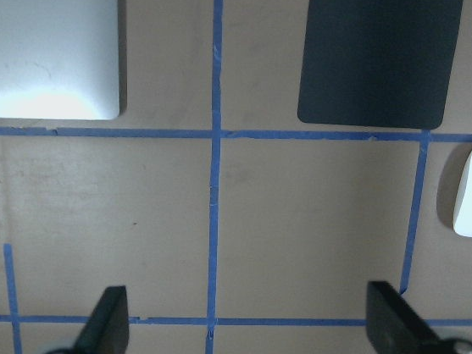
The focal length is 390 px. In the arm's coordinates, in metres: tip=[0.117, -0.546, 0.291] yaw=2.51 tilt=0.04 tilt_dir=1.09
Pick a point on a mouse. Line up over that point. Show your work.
Mouse: at (469, 220)
Going straight down, the gripper lands at: (224, 162)
Offset right in the image ≈ 0.286 m
Offset up in the image ≈ -0.074 m
Image right, in the arm's axes = (cos(yaw), sin(yaw)) = (cos(2.51), sin(2.51)) = (-0.807, 0.590)
Image up, in the arm's axes = (-sin(yaw), cos(yaw)) = (-0.590, -0.807)
Move = offset right × image right + offset up × image up = 0.286 × (-0.807, 0.590) + (-0.074) × (-0.590, -0.807) = (-0.187, 0.228) m
Target = tip + move = (0.117, -0.546) + (-0.187, 0.228) = (-0.070, -0.318) m
Distance to move = √((-0.187)² + 0.228²) = 0.295 m
Lined up before moving (within 0.02 m)? 0.295 ≥ 0.02, so no
